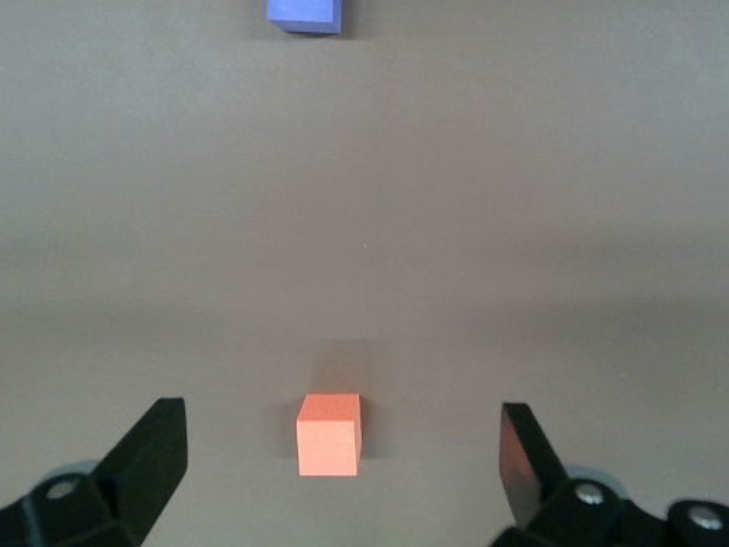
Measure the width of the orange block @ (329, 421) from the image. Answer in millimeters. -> 66 millimeters
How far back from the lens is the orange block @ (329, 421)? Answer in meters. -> 0.551 meters
